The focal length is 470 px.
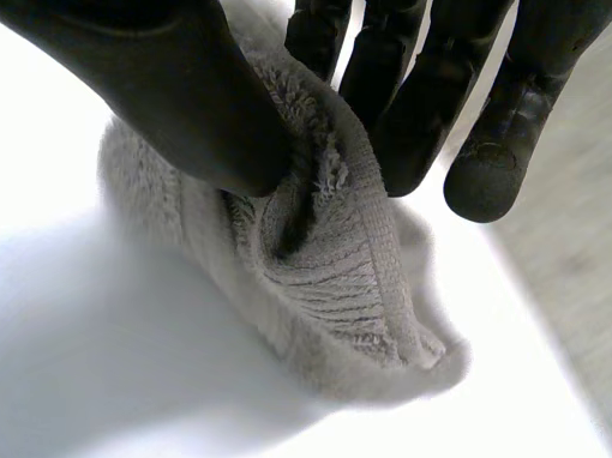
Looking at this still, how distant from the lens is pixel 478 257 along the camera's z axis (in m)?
0.540

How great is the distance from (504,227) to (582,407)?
0.224 m

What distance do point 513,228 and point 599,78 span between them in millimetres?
199

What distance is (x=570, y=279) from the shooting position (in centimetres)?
54.4

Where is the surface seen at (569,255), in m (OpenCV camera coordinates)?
(0.313, 0.032, 0.544)

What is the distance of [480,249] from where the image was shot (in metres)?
0.554

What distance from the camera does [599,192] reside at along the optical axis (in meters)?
0.523

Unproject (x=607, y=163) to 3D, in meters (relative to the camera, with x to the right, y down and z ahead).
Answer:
(0.344, -0.075, 0.517)

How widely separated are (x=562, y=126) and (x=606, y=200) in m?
0.102

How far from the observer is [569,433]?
0.458m

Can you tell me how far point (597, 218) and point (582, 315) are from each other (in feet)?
0.377

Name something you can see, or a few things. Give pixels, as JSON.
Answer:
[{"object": "towel", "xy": [322, 296]}]

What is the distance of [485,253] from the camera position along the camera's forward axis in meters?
0.557

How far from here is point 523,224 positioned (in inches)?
22.68

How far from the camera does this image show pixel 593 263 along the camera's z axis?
52.8cm
